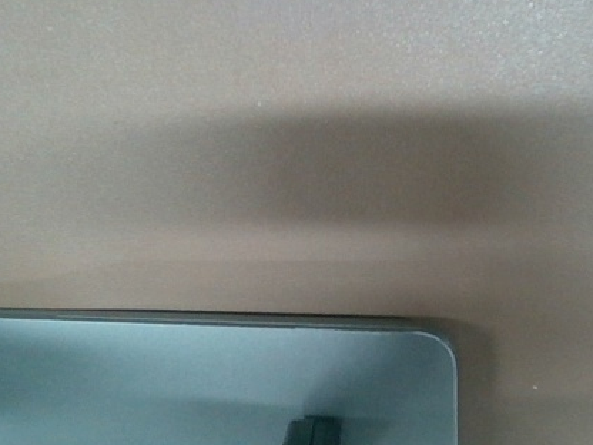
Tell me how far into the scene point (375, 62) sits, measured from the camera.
It's 0.141 meters away.
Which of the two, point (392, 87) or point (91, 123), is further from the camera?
Point (91, 123), by depth.
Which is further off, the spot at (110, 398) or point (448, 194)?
The more distant is the spot at (110, 398).
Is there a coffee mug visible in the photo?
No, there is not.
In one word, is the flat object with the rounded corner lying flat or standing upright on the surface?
Flat.
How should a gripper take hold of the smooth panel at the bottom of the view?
It should grip the panel gently by its edge to avoid scratching the smooth face.
